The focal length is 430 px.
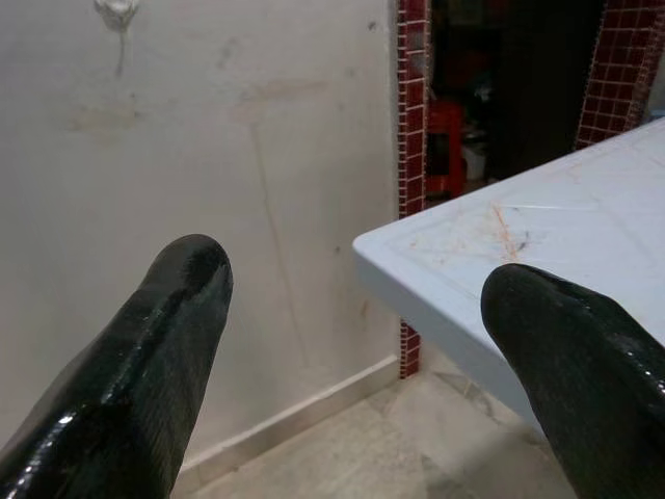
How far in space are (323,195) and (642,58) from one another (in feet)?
3.349

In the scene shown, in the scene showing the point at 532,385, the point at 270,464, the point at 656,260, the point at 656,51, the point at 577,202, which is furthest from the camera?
the point at 656,51

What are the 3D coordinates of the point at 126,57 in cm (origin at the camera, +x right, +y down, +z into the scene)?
(-29.1, -27.0, 59.4)

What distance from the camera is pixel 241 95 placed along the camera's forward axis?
0.706 meters

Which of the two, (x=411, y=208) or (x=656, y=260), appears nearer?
(x=656, y=260)

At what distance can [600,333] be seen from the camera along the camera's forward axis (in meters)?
0.068

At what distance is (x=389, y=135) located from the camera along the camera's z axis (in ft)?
2.792

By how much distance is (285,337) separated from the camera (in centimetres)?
91.7

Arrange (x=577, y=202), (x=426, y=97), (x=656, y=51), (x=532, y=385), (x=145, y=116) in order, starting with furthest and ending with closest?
(x=656, y=51) → (x=426, y=97) → (x=145, y=116) → (x=577, y=202) → (x=532, y=385)

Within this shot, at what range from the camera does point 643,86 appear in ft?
3.830

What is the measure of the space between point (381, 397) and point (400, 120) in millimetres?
700

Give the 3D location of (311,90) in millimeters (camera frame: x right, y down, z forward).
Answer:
(-35, -284, 761)

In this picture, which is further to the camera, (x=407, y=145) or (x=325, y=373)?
(x=325, y=373)

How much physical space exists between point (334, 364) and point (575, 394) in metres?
0.992

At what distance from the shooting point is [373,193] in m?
0.899

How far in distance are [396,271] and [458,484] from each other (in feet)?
2.385

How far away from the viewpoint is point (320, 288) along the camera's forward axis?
923 mm

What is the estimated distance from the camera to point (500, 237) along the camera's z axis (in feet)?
1.328

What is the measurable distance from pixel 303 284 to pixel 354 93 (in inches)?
15.72

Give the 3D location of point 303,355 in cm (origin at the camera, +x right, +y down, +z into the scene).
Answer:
(-6.1, 24.9, 96.6)

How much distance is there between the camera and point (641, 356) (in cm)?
6.3

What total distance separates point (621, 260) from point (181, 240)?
0.385 m

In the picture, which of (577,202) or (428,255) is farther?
(577,202)
